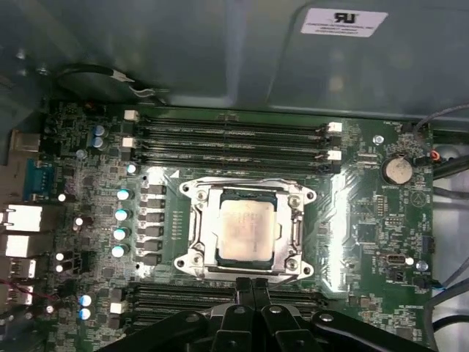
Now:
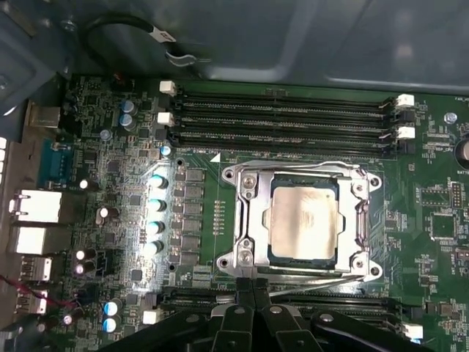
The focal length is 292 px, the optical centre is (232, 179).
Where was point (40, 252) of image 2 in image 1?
[25, 255]
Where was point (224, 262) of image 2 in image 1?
[181, 262]
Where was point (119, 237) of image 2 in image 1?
[94, 241]
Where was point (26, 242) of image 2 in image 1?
[13, 247]
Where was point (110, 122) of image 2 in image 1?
[85, 142]
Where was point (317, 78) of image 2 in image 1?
[262, 106]
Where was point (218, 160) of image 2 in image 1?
[176, 176]
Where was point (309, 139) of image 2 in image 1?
[255, 158]
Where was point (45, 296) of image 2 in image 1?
[30, 291]
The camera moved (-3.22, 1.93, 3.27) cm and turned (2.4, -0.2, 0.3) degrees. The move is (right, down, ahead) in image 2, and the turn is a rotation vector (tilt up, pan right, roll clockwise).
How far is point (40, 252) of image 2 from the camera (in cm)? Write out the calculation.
Match in image 1: (25, 255)
Lens distortion: small
Corrected for the turn = (25, 255) rotated by (-2.4, 0.2, -0.3) degrees = (24, 269)
Shift in y = 269 - 252 = 17 px
Pixels from centre = 269 - 179 = 90 px
Depth = (focal length · move down - pixels from centre · move ahead) / shift = (292 · 1.93 - 90 · 3.27) / 17 = (563.56 - 294.3) / 17 = 269.26 / 17 = 15.8 cm
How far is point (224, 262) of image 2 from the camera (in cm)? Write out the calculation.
Match in image 1: (181, 262)
Lens distortion: small
Corrected for the turn = (181, 262) rotated by (-2.4, 0.2, -0.3) degrees = (182, 276)
Shift in x = 182 - 224 = -42 px
Pixels from centre = 182 - 232 = -50 px
Depth = (focal length · move right - pixels from centre · move ahead) / shift = (292 · (-3.22) - (-50) · 3.27) / (-42) = (-940.24 - (-163.5)) / (-42) = -776.74 / (-42) = 18.5 cm
